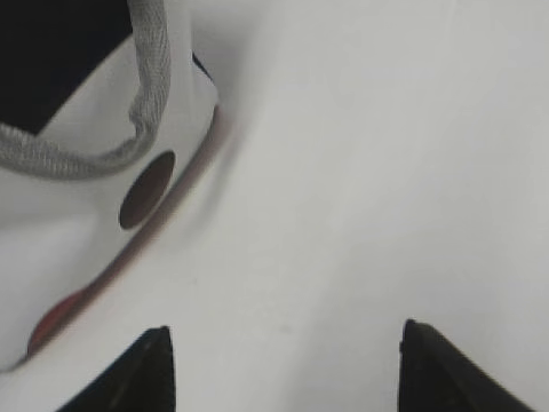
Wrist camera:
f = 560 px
For alignment with the bag at column 38, row 188, would you move the gripper left or right? left
Advance the TCP 0.093 meters along its approach direction: would it remain short of the bag at column 38, row 188? yes
